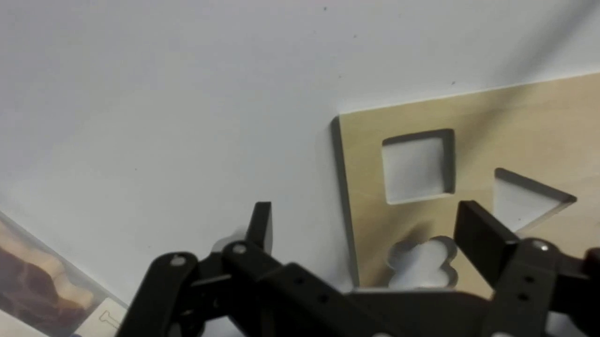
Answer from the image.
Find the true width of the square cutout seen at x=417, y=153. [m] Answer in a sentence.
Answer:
To grasp the square cutout seen at x=417, y=153, the gripper must open about 0.04m.
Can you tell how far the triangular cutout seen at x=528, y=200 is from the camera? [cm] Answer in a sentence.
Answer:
From the viewpoint of this photo, the triangular cutout seen at x=528, y=200 is 18cm away.
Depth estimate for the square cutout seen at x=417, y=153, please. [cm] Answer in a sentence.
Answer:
The estimated depth of the square cutout seen at x=417, y=153 from the camera is 17cm.
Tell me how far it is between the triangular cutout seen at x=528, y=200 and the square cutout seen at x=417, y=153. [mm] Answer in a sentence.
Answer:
The distance from the triangular cutout seen at x=528, y=200 to the square cutout seen at x=417, y=153 is 64mm.
